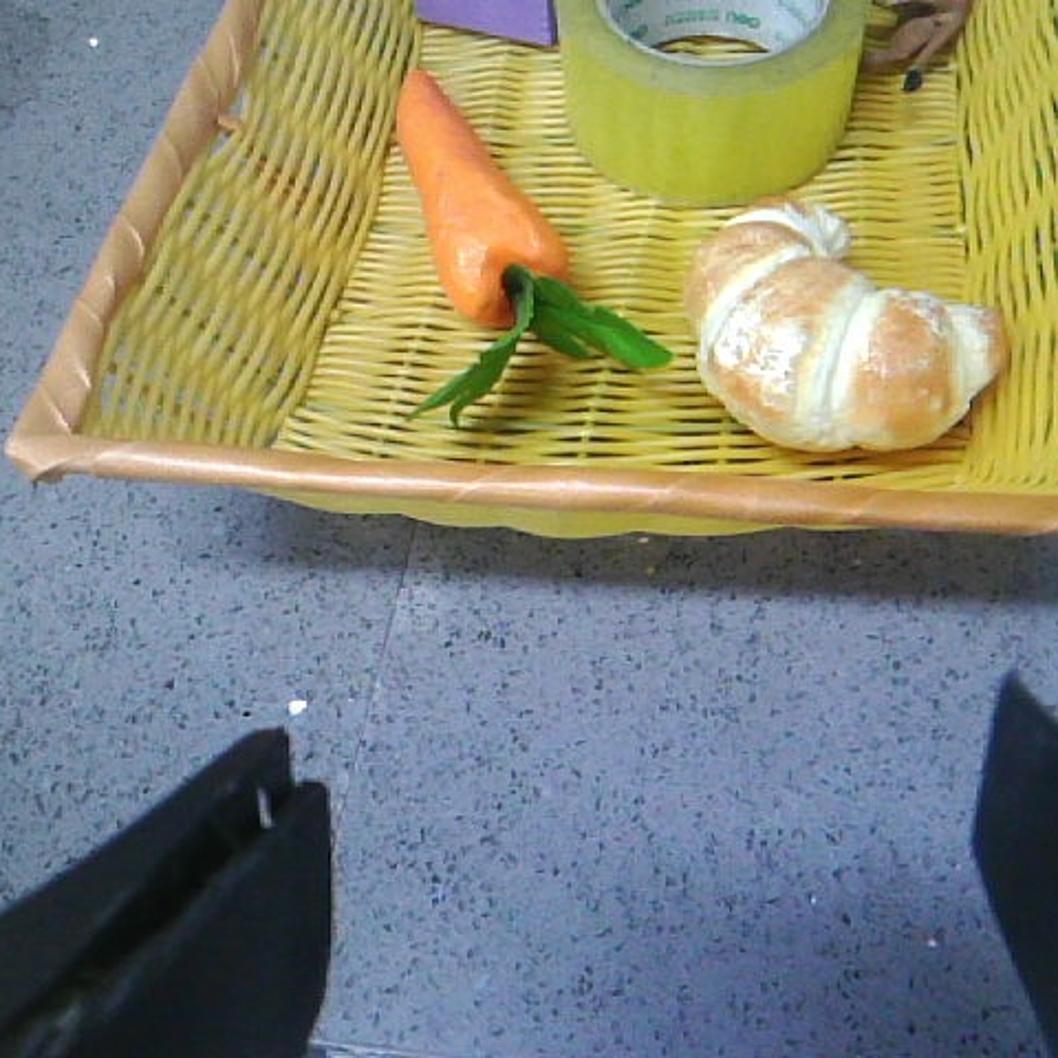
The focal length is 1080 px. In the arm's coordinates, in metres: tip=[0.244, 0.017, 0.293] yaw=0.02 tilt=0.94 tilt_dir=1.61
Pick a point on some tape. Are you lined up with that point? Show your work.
Tape: at (686, 131)
Going straight down, the gripper lands at: (683, 1040)
Gap right in the image ~ 0.014 m
Gap up in the image ~ 0.271 m
Image right, in the arm's axes = (cos(yaw), sin(yaw)) = (cos(0.02), sin(0.02)) = (1.000, 0.020)
Image up, in the arm's axes = (-sin(yaw), cos(yaw)) = (-0.020, 1.000)
Move = gap right * image right + gap up * image up = 0.014 * (1.000, 0.020) + 0.271 * (-0.020, 1.000) = (0.009, 0.271) m
Target = tip + move = (0.244, 0.017) + (0.009, 0.271) = (0.253, 0.288) m
Distance to move = sqrt(0.009**2 + 0.271**2) = 0.271 m
Lined up (within 0.02 m)? 0.271 >= 0.02, so no
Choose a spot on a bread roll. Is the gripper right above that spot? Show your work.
Bread roll: at (823, 362)
Going straight down, the gripper lands at: (683, 1040)
Gap right in the image ~ 0.046 m
Gap up in the image ~ 0.156 m
Image right, in the arm's axes = (cos(yaw), sin(yaw)) = (cos(0.02), sin(0.02)) = (1.000, 0.020)
Image up, in the arm's axes = (-sin(yaw), cos(yaw)) = (-0.020, 1.000)
Move = gap right * image right + gap up * image up = 0.046 * (1.000, 0.020) + 0.156 * (-0.020, 1.000) = (0.043, 0.157) m
Target = tip + move = (0.244, 0.017) + (0.043, 0.157) = (0.287, 0.174) m
Distance to move = sqrt(0.043**2 + 0.157**2) = 0.163 m
Lined up (within 0.02 m)? 0.163 >= 0.02, so no
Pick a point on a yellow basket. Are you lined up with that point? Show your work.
Yellow basket: at (261, 329)
Going straight down, the gripper lands at: (683, 1040)
Gap right in the image ~ -0.122 m
Gap up in the image ~ 0.197 m
Image right, in the arm's axes = (cos(yaw), sin(yaw)) = (cos(0.02), sin(0.02)) = (1.000, 0.020)
Image up, in the arm's axes = (-sin(yaw), cos(yaw)) = (-0.020, 1.000)
Move = gap right * image right + gap up * image up = -0.122 * (1.000, 0.020) + 0.197 * (-0.020, 1.000) = (-0.126, 0.195) m
Target = tip + move = (0.244, 0.017) + (-0.126, 0.195) = (0.118, 0.212) m
Distance to move = sqrt((-0.126)**2 + 0.195**2) = 0.232 m
Lined up (within 0.02 m)? 0.232 >= 0.02, so no
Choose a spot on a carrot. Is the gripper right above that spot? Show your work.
Carrot: at (486, 225)
Going straight down, the gripper lands at: (683, 1040)
Gap right in the image ~ -0.050 m
Gap up in the image ~ 0.220 m
Image right, in the arm's axes = (cos(yaw), sin(yaw)) = (cos(0.02), sin(0.02)) = (1.000, 0.020)
Image up, in the arm's axes = (-sin(yaw), cos(yaw)) = (-0.020, 1.000)
Move = gap right * image right + gap up * image up = -0.050 * (1.000, 0.020) + 0.220 * (-0.020, 1.000) = (-0.054, 0.219) m
Target = tip + move = (0.244, 0.017) + (-0.054, 0.219) = (0.190, 0.236) m
Distance to move = sqrt((-0.054)**2 + 0.219**2) = 0.226 m
Lined up (within 0.02 m)? 0.226 >= 0.02, so no
